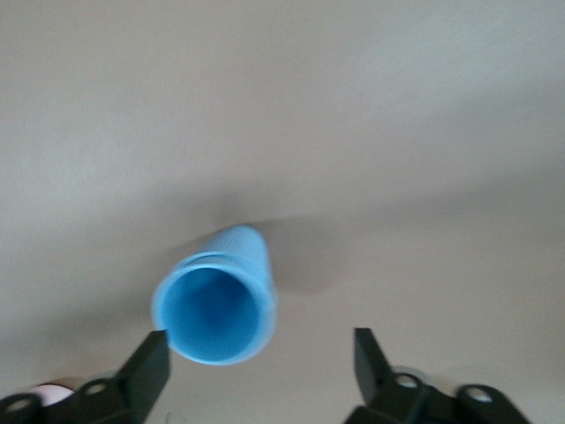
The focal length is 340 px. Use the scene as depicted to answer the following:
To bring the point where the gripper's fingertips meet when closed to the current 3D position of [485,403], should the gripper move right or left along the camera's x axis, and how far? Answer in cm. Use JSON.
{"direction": "right", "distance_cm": 6.6}

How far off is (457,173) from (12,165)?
45.4cm

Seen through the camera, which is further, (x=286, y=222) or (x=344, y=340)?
(x=344, y=340)

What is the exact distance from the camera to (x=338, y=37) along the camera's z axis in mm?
311

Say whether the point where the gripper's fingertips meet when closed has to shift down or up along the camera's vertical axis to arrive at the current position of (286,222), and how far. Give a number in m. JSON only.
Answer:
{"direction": "up", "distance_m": 0.051}

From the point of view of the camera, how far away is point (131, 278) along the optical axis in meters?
0.38

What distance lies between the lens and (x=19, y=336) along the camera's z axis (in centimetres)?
40.4

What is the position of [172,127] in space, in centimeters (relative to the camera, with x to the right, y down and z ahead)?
(-11.0, -8.4, 33.5)

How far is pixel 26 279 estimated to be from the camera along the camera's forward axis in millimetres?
385

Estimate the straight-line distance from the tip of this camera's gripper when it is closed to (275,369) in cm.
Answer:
27.4

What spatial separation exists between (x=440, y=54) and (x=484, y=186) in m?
0.14

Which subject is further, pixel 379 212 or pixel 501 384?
pixel 501 384

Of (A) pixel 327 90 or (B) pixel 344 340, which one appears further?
(B) pixel 344 340

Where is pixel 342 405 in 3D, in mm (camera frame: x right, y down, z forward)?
(71, 235, 414)

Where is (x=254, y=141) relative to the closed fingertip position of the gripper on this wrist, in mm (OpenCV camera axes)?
(-19, -130, 172)

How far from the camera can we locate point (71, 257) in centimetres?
37.6

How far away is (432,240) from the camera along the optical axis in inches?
13.95

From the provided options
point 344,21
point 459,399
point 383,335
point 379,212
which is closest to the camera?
point 459,399

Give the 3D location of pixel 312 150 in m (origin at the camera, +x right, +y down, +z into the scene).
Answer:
(0.028, -0.062, 0.338)

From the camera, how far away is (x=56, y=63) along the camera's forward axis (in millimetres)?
324

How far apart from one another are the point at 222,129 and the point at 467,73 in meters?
0.24

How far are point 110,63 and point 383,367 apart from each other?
0.35 metres

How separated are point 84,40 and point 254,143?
18.5 centimetres

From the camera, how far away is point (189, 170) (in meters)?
0.35

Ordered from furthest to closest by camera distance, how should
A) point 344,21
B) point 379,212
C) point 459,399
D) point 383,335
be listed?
point 383,335 > point 379,212 > point 344,21 > point 459,399

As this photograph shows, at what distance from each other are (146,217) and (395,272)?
0.888 ft

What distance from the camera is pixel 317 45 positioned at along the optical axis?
314 millimetres
